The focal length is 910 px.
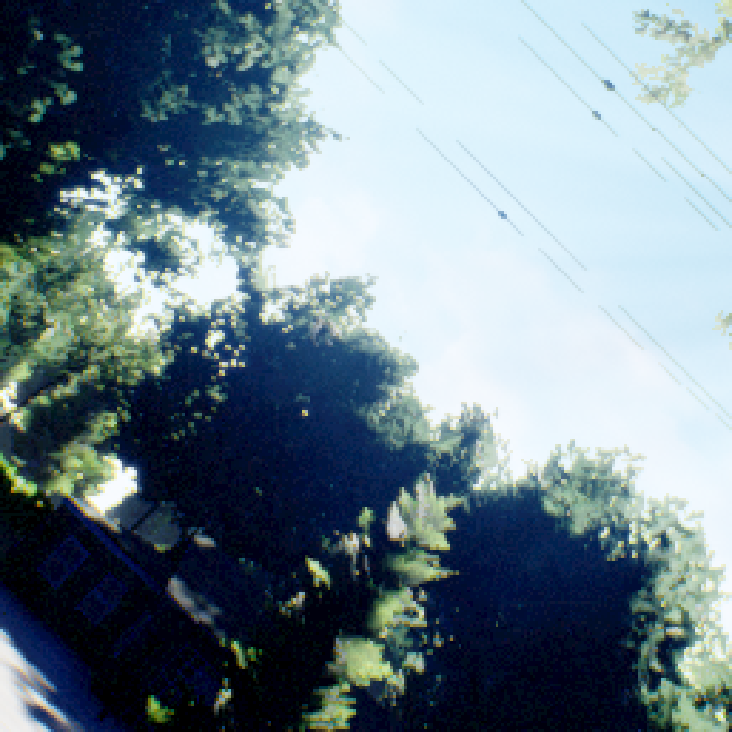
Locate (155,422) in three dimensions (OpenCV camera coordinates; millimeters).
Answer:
(-12726, 2915, 60499)

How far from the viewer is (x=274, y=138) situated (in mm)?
50289

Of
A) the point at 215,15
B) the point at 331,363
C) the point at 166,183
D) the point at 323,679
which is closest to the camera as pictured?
the point at 323,679

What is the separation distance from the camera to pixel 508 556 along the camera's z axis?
1692 inches

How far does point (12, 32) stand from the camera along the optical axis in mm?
38140

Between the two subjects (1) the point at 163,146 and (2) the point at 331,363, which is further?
(2) the point at 331,363

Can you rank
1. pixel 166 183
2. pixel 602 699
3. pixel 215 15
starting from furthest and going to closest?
pixel 166 183, pixel 602 699, pixel 215 15

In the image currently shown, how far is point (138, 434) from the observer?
59893 mm

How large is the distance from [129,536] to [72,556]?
8.50m

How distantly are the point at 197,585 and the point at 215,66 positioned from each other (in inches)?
876

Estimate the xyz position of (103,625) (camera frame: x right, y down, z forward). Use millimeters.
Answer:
(-9281, 9029, 37128)

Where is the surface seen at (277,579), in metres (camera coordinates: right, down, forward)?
(-5.35, 13.44, 64.96)

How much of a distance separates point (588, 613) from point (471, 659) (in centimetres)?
564

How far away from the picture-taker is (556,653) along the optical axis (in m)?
39.7

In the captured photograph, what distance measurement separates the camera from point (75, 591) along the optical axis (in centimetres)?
3699

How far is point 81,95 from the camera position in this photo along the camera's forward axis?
143 feet

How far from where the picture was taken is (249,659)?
21.2 m

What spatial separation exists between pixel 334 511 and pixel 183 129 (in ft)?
76.7

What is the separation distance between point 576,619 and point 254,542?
26.3 metres

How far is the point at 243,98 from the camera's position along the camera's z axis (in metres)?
45.1

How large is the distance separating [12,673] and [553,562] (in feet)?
74.4

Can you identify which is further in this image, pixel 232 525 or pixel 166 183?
pixel 232 525

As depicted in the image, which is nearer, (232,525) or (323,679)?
(323,679)
